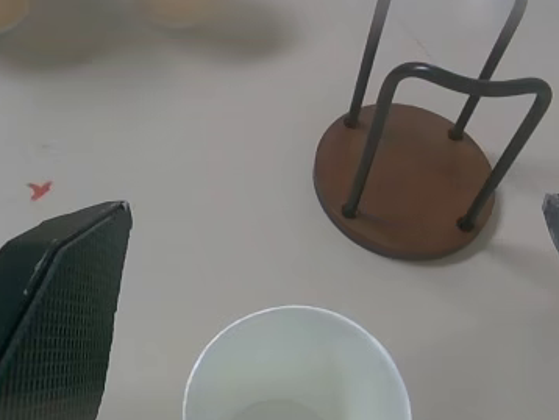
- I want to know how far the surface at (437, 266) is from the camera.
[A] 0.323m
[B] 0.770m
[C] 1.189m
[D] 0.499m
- A
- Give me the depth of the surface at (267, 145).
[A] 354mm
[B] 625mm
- A
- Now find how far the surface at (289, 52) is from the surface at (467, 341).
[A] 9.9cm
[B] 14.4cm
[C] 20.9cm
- C
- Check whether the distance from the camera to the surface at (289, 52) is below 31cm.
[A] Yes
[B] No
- B
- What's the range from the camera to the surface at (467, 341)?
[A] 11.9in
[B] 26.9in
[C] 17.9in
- A
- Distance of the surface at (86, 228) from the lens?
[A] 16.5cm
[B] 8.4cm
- B
